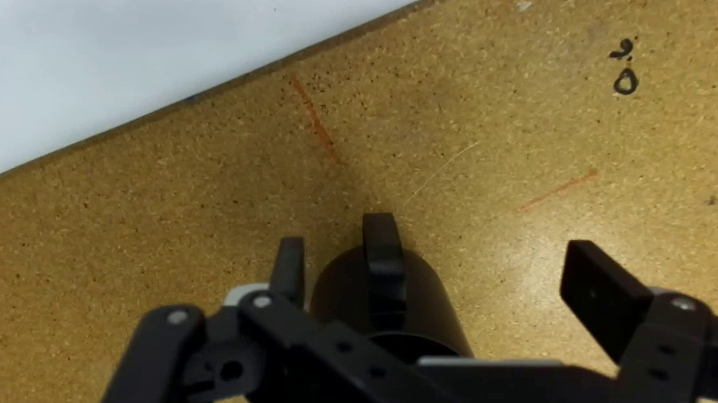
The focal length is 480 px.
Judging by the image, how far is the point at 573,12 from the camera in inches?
9.71

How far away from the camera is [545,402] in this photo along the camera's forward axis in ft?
0.286

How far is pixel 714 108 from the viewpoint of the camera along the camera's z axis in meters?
0.266

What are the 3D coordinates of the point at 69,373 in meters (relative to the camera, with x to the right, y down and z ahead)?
(-0.192, 0.114, 0.313)

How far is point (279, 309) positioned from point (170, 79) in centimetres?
17.6

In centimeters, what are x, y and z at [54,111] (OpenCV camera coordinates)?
(-16.0, -4.7, 24.7)

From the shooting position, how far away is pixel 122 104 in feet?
0.809

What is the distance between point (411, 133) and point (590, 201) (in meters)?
0.114

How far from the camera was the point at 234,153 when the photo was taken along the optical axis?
265 millimetres

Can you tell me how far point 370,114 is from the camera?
0.261 meters

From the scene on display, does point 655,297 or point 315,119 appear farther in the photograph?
point 315,119

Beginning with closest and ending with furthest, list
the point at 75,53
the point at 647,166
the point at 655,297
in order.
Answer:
1. the point at 655,297
2. the point at 75,53
3. the point at 647,166

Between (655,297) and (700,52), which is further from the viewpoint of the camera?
(700,52)

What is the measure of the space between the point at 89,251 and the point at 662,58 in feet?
1.116

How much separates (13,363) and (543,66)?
373 mm

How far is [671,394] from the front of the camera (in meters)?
0.080

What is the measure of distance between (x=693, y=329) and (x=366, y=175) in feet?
0.607

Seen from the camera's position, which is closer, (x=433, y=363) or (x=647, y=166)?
(x=433, y=363)

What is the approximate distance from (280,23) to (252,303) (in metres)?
0.167

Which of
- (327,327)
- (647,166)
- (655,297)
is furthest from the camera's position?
(647,166)

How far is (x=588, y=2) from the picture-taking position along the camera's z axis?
9.66 inches

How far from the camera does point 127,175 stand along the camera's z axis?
0.268 m

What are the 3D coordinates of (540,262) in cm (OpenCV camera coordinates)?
(11.1, 3.8, 29.5)
